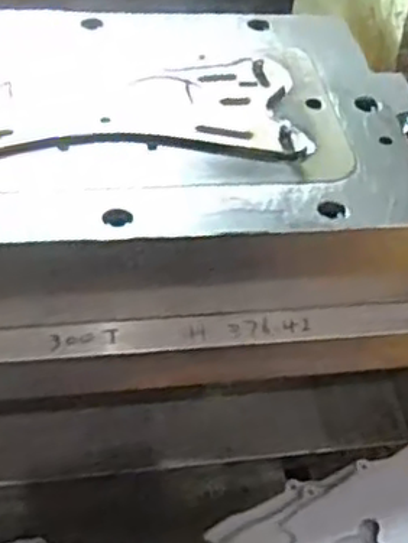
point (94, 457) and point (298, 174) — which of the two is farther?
point (94, 457)

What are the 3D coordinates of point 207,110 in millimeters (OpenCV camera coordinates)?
(4, -130, 673)

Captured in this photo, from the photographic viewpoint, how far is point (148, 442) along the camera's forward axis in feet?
2.36

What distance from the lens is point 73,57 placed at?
2.356ft

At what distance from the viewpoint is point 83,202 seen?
0.58 meters

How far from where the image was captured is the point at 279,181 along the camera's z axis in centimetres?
60.6

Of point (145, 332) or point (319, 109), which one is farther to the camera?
point (319, 109)

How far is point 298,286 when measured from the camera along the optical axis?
59.7cm

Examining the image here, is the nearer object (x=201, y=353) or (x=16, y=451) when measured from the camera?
(x=201, y=353)

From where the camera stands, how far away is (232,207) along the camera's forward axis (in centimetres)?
58.2

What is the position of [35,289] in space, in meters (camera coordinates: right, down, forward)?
(-0.115, 0.013, 0.569)

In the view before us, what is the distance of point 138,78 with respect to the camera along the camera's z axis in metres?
0.70

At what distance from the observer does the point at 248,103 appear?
68.3cm

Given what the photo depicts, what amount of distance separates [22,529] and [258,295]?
28.9cm

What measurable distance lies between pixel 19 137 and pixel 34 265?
0.390ft

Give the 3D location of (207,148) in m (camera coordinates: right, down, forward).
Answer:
(0.003, -0.094, 0.637)

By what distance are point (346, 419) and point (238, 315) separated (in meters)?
0.19

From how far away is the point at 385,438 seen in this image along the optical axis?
2.394ft

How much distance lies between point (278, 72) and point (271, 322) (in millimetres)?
241

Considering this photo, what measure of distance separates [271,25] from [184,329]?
359 mm

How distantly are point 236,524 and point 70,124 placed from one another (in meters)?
0.33
